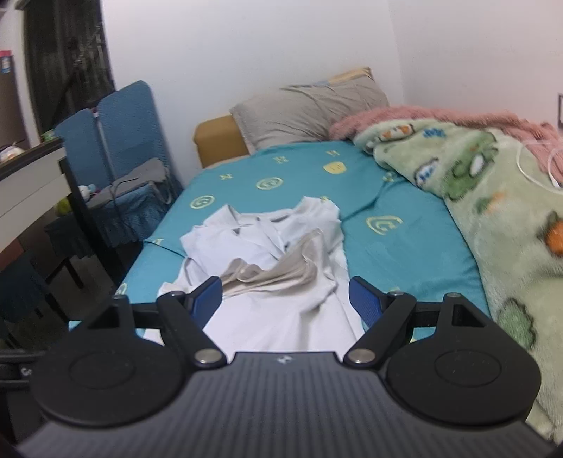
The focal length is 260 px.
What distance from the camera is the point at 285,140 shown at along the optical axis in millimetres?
1015

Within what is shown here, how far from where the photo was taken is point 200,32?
1011 mm

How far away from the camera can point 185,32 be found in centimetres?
100.2

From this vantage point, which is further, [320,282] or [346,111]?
[346,111]

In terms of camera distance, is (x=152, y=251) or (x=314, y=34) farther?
(x=314, y=34)

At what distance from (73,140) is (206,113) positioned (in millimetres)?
868

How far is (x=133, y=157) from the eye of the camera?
4.062 ft

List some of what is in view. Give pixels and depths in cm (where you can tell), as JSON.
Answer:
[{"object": "dark desk", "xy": [31, 176]}, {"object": "pink blanket", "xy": [420, 113], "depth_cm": 70.2}, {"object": "green cartoon blanket", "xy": [492, 197], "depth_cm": 29.7}, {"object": "grey pillow", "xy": [309, 109], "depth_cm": 102.3}]

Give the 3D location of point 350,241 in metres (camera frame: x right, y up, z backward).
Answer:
(0.115, -0.042, -0.456)

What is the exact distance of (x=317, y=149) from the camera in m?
0.956

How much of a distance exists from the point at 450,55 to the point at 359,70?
1.581 feet

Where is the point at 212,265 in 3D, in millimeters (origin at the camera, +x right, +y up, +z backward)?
(-115, -76, -396)

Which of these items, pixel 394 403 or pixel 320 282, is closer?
pixel 394 403

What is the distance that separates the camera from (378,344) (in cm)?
6.1

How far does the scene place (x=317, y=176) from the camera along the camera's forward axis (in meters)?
0.734

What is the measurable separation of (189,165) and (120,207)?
483 mm

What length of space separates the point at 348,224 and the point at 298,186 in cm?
22.4

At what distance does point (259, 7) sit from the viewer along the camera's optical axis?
3.175 feet
